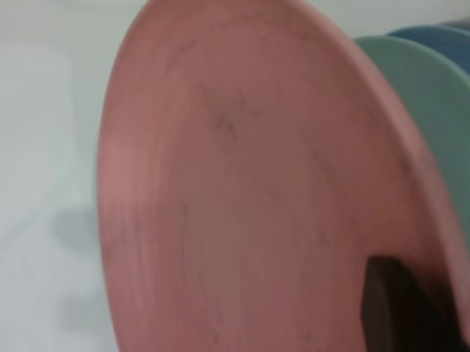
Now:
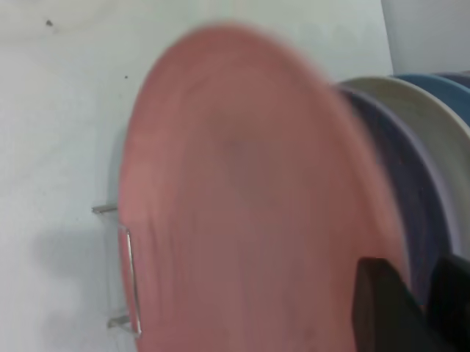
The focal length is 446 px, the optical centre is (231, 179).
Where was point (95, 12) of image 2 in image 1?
out of view
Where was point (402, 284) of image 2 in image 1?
on the gripper
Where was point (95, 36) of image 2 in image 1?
out of view
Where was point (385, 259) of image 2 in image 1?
on the gripper
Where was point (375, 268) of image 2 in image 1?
on the gripper
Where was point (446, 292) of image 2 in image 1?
on the gripper
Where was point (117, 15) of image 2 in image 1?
out of view
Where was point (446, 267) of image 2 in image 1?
on the gripper
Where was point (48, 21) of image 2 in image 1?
out of view
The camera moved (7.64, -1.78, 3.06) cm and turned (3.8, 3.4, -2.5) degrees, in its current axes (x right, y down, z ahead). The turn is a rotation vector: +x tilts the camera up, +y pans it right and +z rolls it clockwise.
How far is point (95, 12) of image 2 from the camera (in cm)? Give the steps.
In image 1: out of view, so can't triangulate
Depth by eye ~ 36.8 cm
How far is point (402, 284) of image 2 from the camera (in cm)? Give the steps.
In image 1: it moves with the camera, so can't triangulate
Depth by eye ~ 10.8 cm
